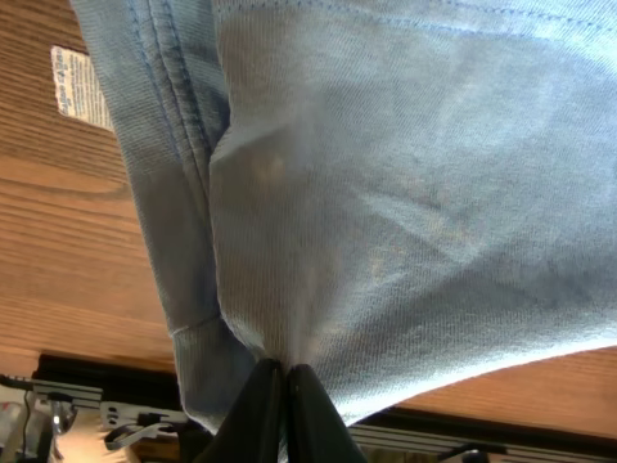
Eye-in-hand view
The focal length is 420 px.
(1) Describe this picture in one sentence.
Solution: A light blue piece of fabric with stitched seams lies on a wood-grain surface, with dark gripper fingers at its lower edge and some metal hardware along the bottom of the view.
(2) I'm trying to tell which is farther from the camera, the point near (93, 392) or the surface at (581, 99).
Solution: the point near (93, 392)
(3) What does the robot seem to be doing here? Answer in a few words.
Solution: Handling or folding a garment
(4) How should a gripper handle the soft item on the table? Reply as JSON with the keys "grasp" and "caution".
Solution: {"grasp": "pinch the fabric at an edge or fold", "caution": "move slowly so it does not bunch up or snag on the metal parts nearby"}
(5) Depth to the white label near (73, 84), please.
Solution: about 0.140 m
